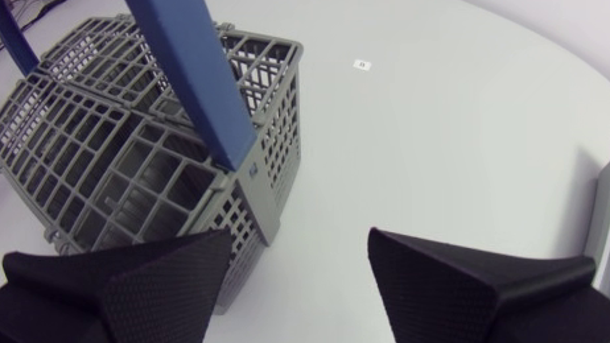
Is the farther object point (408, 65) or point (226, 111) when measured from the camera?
point (408, 65)

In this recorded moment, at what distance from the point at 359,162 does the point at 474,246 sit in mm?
122

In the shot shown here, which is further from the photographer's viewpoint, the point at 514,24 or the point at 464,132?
the point at 514,24

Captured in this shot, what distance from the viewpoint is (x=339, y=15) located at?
1.204 ft

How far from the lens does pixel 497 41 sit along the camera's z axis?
348mm

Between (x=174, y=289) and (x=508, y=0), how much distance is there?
0.60 meters

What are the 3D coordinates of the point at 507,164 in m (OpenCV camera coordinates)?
(0.200, -0.005, 0.248)

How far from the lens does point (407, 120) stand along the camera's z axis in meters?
0.28

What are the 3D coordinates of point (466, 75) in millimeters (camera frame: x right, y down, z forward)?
(193, -112, 308)

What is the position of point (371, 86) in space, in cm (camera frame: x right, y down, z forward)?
(6.9, -8.8, 29.8)

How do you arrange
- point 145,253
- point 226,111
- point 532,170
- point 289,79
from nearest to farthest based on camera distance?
point 145,253, point 226,111, point 289,79, point 532,170

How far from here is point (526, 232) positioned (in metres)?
0.21

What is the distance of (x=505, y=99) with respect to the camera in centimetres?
29.0

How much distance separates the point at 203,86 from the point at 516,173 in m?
0.29

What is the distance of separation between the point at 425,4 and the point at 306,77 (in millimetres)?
259

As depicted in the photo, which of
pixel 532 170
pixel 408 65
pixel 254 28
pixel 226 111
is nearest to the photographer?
pixel 226 111

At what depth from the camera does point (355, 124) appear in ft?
0.90

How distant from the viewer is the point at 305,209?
0.770ft

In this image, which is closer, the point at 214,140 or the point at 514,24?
the point at 214,140

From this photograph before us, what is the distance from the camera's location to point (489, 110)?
0.925 feet

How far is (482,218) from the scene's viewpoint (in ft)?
0.73

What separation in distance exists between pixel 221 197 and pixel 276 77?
67mm
